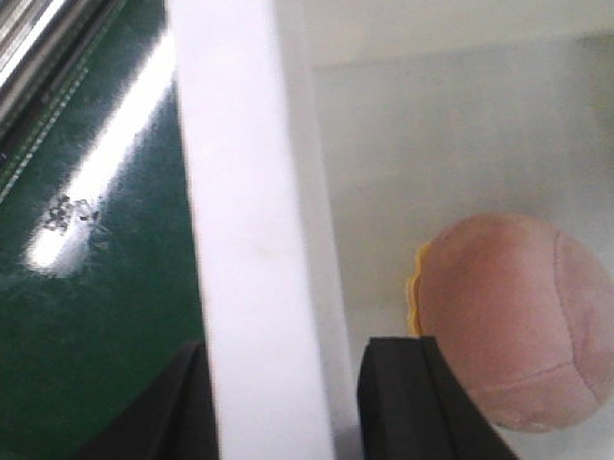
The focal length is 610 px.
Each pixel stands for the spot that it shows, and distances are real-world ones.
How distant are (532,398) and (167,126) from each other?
271 millimetres

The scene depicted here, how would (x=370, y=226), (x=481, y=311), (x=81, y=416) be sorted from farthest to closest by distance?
(x=81, y=416)
(x=370, y=226)
(x=481, y=311)

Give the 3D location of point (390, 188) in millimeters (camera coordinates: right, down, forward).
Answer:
(41, -20, 299)

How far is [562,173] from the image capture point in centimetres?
30.8

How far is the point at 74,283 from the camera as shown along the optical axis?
37.1 centimetres

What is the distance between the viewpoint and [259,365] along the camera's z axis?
3.00 inches

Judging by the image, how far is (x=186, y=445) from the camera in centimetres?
8.3

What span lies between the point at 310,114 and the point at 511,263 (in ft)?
0.488

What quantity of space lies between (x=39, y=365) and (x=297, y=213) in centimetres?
33.2

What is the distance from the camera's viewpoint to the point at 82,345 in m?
0.364

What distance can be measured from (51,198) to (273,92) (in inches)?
13.30

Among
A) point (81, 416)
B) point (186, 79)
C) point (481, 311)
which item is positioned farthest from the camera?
point (81, 416)

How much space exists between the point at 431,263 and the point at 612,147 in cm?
13.3

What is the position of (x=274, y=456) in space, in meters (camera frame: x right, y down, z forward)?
(-0.004, 0.026, 0.072)

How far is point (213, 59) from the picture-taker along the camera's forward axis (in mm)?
82

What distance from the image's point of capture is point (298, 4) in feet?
0.670

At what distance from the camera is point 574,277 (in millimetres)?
224

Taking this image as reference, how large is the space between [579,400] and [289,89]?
18.4 centimetres

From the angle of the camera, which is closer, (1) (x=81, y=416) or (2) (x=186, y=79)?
(2) (x=186, y=79)

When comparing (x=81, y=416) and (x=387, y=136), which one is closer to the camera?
(x=387, y=136)

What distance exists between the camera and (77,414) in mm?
356

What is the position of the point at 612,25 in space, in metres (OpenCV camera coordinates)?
(0.150, -0.100, 0.303)
